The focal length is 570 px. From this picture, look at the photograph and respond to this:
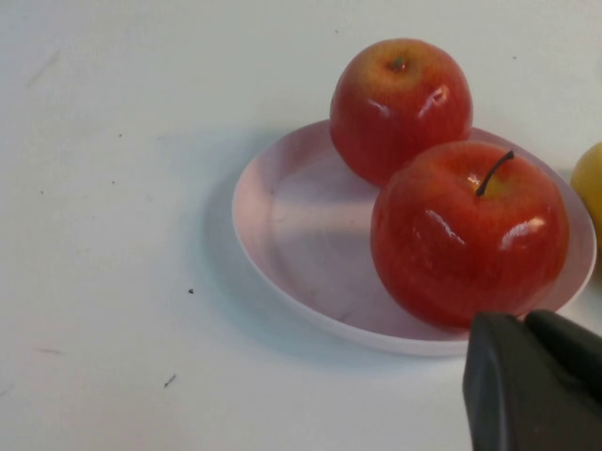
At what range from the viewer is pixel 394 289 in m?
0.249

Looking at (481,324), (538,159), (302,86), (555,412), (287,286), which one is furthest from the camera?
(302,86)

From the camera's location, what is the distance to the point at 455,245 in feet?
0.722

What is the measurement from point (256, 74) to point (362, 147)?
0.183m

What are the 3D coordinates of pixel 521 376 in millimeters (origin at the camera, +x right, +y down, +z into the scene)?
(32, 21, 83)

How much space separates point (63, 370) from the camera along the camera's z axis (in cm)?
25.2

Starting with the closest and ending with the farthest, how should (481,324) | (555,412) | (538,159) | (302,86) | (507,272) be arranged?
(555,412), (481,324), (507,272), (538,159), (302,86)

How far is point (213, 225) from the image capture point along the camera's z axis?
0.323m

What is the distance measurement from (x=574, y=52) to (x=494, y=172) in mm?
322

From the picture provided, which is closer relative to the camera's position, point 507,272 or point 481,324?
point 481,324

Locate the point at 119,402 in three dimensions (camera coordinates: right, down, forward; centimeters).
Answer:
(-7.5, 7.1, 24.1)

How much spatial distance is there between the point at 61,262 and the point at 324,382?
0.509 feet

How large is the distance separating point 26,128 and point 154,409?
0.835 ft

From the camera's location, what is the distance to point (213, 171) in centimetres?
36.2

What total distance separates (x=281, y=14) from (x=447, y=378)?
0.413 metres

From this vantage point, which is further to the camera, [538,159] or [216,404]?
[538,159]

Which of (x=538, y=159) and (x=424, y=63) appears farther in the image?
(x=538, y=159)

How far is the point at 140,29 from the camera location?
1.717 ft

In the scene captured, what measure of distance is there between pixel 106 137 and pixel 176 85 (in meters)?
0.081

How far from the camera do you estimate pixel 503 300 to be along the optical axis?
225mm

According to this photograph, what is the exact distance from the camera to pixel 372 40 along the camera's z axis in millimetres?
503

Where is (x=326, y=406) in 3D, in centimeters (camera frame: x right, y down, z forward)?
(1.2, 7.3, 23.8)

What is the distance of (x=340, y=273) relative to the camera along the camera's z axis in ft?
0.957
